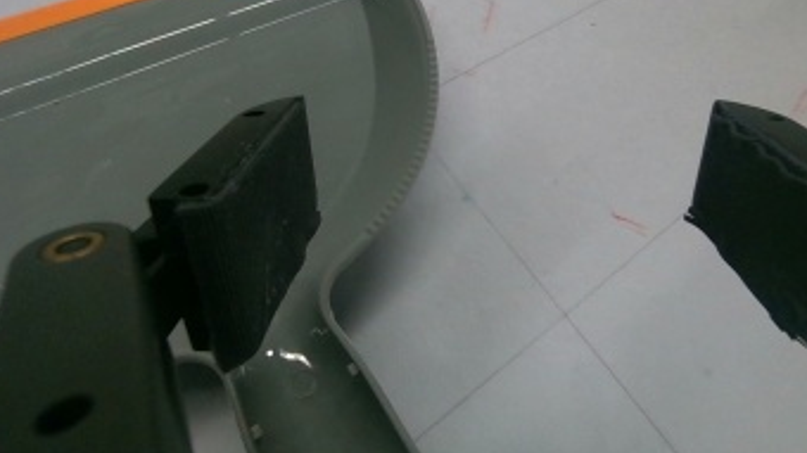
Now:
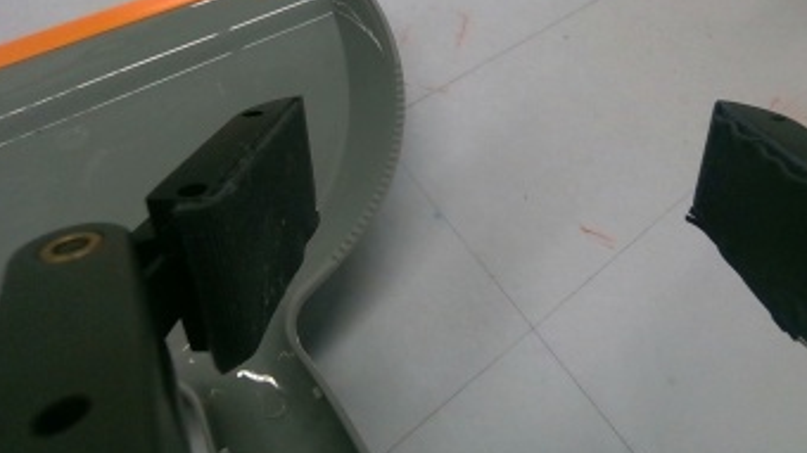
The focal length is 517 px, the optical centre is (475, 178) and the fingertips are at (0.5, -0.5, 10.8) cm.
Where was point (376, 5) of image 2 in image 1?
out of view
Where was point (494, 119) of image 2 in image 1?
[523, 104]
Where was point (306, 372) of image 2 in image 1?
[341, 349]
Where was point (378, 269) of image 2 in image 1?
[407, 250]
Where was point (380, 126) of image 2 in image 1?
[408, 107]
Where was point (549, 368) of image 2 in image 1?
[582, 356]
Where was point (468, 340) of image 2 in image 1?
[500, 324]
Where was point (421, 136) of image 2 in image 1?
[448, 118]
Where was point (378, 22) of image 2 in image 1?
[410, 2]
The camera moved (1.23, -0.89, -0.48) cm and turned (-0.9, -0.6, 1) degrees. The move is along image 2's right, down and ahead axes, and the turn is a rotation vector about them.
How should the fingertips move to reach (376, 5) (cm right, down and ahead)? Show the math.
Match in image 1: out of view, so can't triangulate
Depth ~ 20.5 cm
Right of the camera = (x - centre x) * depth / focal length = (376 - 475) * 20.5 / 517 = -3.9 cm
Down from the camera = (y - centre y) * depth / focal length = (5 - 178) * 20.5 / 517 = -6.9 cm
Offset = (right, down, depth) - fingertips = (-3.9, -6.9, 20.5) - (0.5, -0.5, 10.8) = (-4.4, -6.4, 9.7) cm
Between the fingers? no
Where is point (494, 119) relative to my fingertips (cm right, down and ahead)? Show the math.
Match in image 1: (523, 104)
Lens distortion: small
Corrected for the turn = (523, 104) rotated by (0.9, 0.6, -1) degrees = (527, 95)
Parallax in x = 527 - 494 = 33 px
Pixels from centre = 527 - 475 = 52 px
Depth = (focal length * move right - pixels from centre * move ahead) / parallax = (517 * 1.23 - 52 * (-0.48)) / 33 = (635.91 - (-24.96)) / 33 = 660.87 / 33 = 20.0 cm
Right of the camera = (x - centre x) * depth / focal length = (494 - 475) * 20.0 / 517 = 0.7 cm
Down from the camera = (y - centre y) * depth / focal length = (119 - 178) * 20.0 / 517 = -2.3 cm
Offset = (right, down, depth) - fingertips = (0.7, -2.3, 20.0) - (0.5, -0.5, 10.8) = (0.2, -1.8, 9.2) cm
Between the fingers? no
